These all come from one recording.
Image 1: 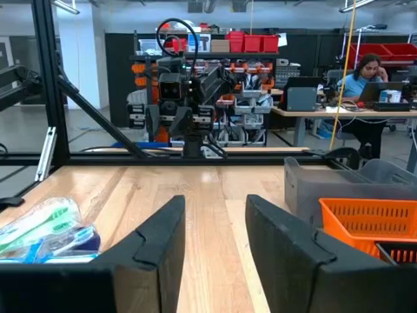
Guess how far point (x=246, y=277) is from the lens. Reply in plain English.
Estimated at 36 cm.
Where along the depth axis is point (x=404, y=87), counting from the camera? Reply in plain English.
Estimated at 270 cm.
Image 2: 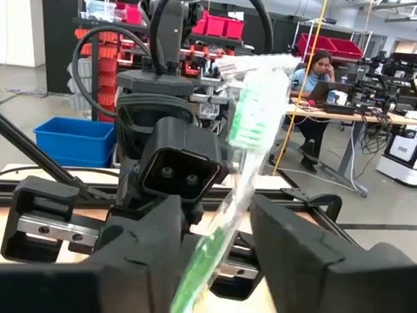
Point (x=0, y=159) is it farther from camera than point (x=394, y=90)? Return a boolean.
false
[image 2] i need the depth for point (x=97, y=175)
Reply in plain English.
67 cm, roughly.
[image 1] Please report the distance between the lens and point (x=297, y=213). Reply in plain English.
Roughly 49 cm.
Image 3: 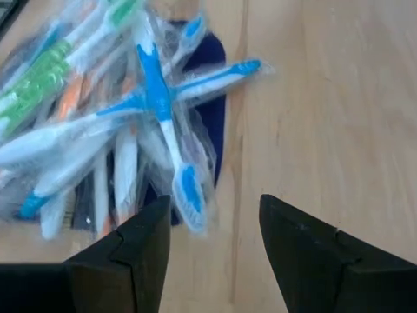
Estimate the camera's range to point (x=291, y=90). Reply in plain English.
That's 21 cm.
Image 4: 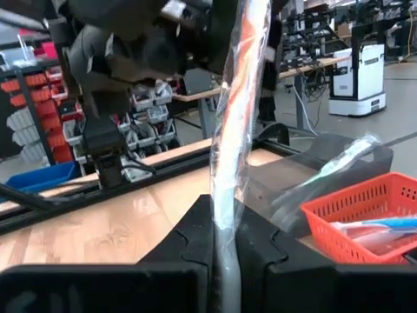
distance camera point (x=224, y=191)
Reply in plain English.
Maybe 9 cm.
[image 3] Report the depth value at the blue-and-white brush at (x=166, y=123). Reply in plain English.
About 16 cm.
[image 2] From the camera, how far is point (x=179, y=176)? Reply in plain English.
Looks like 19 cm.
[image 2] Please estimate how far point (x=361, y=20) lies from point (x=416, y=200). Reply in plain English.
~354 cm
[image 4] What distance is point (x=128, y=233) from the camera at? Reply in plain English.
45 cm from the camera.
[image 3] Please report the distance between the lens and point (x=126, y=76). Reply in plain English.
Its depth is about 19 cm.
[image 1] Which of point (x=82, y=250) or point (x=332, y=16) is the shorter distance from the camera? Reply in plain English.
Point (x=82, y=250).
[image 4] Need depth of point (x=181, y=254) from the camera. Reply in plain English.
That's 6 cm.
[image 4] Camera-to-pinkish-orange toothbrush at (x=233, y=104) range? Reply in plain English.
Approximately 9 cm.
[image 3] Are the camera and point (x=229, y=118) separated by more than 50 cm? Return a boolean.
false
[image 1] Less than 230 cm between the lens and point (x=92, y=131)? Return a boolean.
false
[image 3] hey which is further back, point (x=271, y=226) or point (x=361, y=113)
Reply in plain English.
I think point (x=361, y=113).
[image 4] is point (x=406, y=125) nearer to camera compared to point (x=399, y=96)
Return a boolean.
true
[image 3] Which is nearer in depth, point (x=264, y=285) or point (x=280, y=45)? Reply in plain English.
That's point (x=264, y=285).
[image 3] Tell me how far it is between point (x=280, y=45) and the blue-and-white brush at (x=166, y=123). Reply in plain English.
Close to 13 cm.
